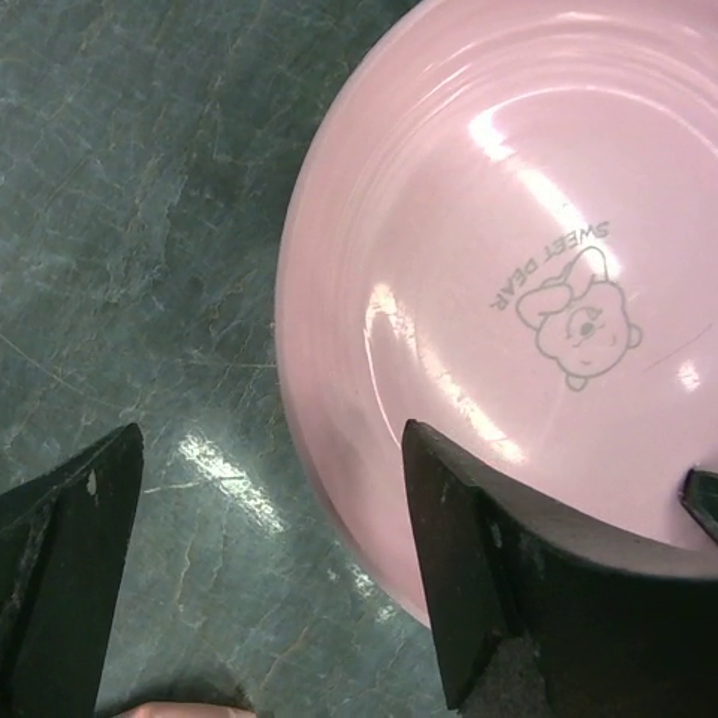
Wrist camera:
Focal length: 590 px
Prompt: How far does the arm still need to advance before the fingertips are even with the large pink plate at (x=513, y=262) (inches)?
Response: Roughly 2.0in.

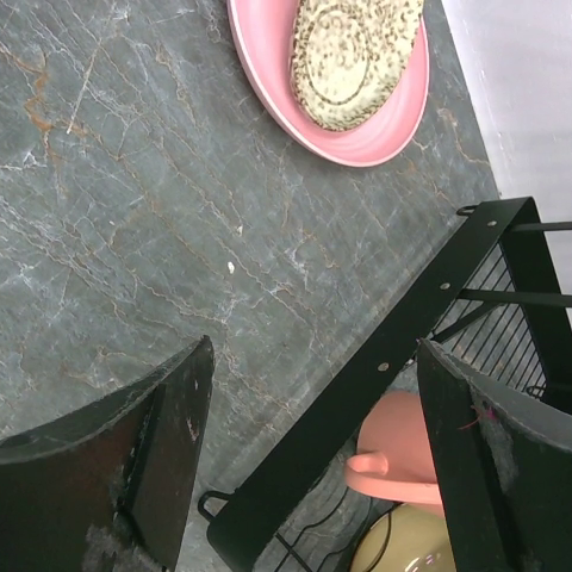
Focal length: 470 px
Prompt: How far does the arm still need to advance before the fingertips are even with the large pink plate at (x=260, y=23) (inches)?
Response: Roughly 10.5in.

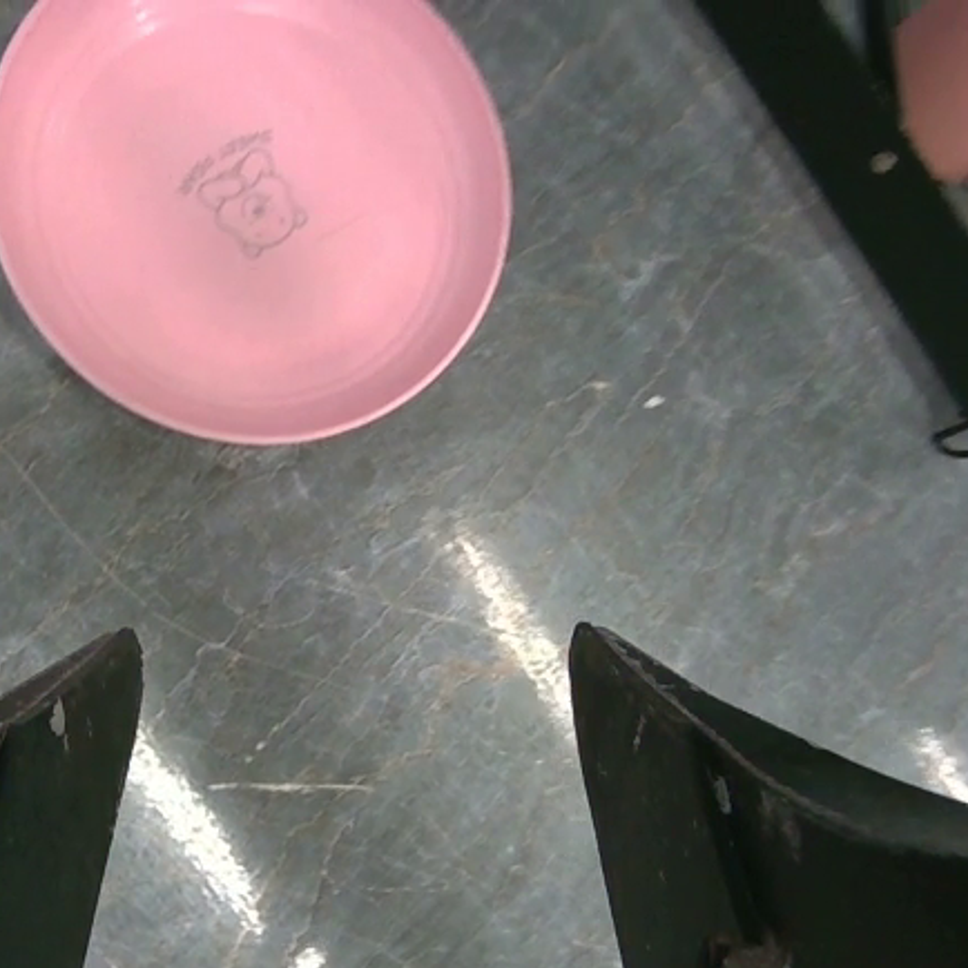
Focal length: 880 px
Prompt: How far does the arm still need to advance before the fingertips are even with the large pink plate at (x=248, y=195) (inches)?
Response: Roughly 9.8in.

